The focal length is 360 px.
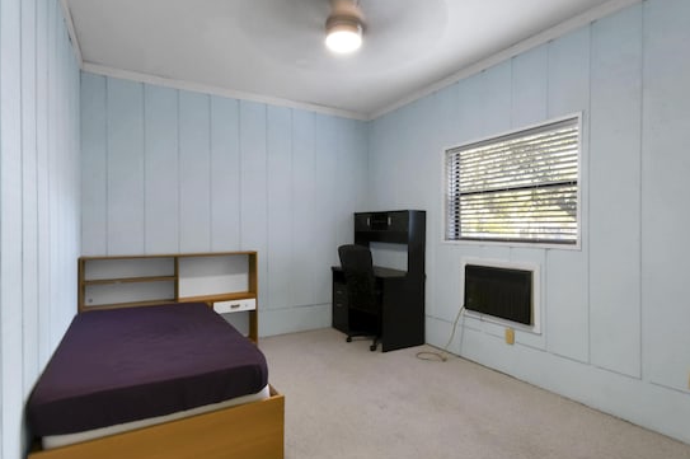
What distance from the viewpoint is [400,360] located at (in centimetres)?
338

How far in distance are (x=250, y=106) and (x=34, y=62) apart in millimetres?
2533

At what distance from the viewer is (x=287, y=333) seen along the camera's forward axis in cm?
420

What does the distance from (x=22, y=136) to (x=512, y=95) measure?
3.19 metres

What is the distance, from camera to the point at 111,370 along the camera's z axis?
169 cm

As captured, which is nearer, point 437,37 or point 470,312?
point 437,37

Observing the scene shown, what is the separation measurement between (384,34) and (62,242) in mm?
2684

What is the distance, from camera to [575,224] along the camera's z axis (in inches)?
104

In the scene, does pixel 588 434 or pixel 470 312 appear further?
pixel 470 312

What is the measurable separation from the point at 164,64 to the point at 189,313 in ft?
7.36

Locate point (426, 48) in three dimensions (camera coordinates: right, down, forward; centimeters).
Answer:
(67, -149, 299)

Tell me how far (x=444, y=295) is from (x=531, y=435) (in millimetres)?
1578

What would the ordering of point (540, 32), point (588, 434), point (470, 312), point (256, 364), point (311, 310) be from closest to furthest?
1. point (256, 364)
2. point (588, 434)
3. point (540, 32)
4. point (470, 312)
5. point (311, 310)

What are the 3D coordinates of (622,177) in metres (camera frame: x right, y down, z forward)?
(1.77, -0.33, 2.36)

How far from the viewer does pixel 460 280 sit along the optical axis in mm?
3458

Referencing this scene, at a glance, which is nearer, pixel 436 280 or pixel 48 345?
pixel 48 345

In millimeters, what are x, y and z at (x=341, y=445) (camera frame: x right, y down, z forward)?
(-24, 1210, 2040)

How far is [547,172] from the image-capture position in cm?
282

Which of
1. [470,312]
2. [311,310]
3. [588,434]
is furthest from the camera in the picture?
[311,310]

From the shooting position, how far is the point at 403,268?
4.04 metres

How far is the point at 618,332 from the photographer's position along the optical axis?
238 cm

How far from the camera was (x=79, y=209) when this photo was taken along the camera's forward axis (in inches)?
124

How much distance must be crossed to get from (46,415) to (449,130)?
355 cm
